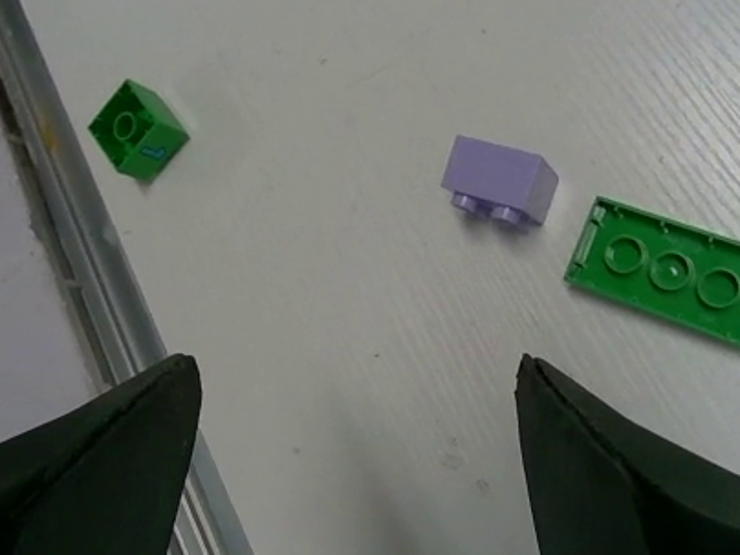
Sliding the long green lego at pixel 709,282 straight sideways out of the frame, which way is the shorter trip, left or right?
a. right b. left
a
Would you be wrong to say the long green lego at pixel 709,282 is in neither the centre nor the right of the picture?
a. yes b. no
a
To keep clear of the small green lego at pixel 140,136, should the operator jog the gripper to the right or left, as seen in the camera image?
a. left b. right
b
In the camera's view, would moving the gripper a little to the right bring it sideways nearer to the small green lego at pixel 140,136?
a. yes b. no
b
